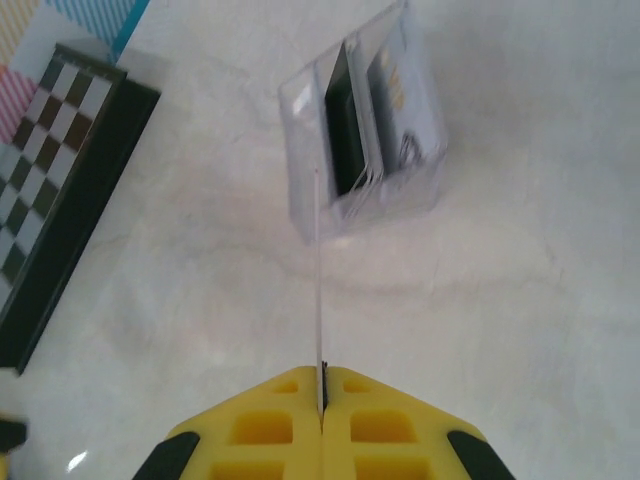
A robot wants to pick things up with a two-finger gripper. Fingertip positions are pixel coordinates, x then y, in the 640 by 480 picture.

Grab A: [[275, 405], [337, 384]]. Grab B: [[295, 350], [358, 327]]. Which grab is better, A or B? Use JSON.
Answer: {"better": "B", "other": "misses"}

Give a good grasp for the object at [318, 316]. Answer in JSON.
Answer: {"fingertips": [[306, 245], [334, 360]]}

